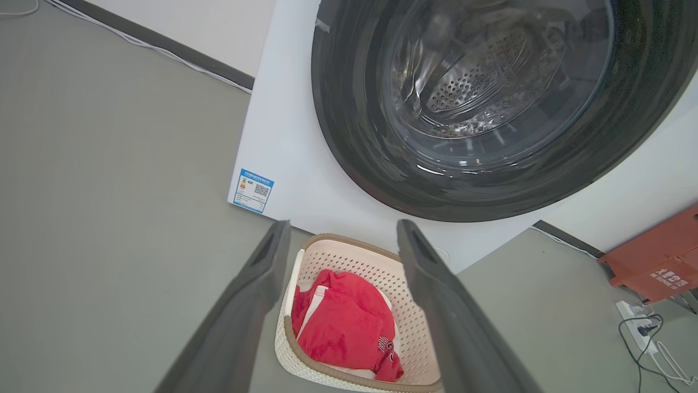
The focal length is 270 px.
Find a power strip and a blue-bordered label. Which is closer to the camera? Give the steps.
Power strip: at (641, 339), depth ~ 106.3 cm
Blue-bordered label: at (253, 189), depth ~ 58.0 cm
Compare the depths: 58.0 < 106.3
Closer: blue-bordered label
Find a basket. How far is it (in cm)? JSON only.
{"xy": [335, 252], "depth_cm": 55.4}
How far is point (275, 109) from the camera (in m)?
0.447
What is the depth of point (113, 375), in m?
0.362
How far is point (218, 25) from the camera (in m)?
0.948
